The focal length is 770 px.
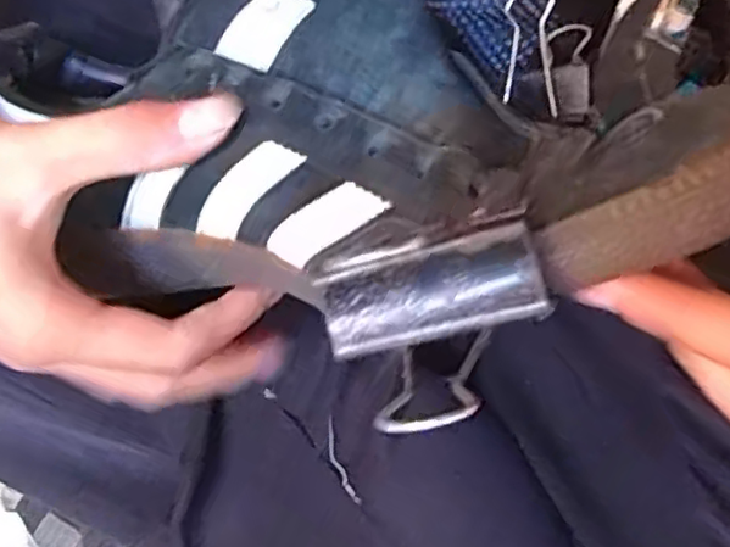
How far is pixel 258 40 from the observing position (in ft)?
0.80

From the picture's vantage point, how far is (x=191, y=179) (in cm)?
23.2

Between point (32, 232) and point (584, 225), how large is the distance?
0.16m

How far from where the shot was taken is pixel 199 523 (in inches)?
11.90

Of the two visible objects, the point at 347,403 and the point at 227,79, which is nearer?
the point at 227,79

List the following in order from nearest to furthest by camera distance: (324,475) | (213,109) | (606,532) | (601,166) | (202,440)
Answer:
(601,166)
(213,109)
(606,532)
(324,475)
(202,440)

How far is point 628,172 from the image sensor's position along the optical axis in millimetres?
178

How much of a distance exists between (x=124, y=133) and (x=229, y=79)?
0.121 feet

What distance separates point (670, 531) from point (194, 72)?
199 millimetres

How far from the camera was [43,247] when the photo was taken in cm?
22.8

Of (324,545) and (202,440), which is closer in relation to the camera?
(324,545)

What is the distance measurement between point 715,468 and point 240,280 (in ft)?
0.52

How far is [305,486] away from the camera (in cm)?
28.2

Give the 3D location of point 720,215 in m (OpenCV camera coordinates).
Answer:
(0.074, -0.012, 0.176)

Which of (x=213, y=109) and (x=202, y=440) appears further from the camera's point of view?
(x=202, y=440)

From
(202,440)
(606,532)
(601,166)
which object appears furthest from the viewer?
(202,440)

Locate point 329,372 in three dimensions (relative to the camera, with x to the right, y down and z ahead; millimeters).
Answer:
(-14, 38, 298)

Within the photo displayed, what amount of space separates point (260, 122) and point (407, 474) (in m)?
0.13

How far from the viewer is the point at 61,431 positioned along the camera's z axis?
346mm

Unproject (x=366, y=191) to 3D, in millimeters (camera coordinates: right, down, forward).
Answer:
(0, -23, 215)

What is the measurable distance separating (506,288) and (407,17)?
10.6 centimetres

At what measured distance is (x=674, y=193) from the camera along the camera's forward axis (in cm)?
17.5

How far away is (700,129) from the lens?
17.9 centimetres
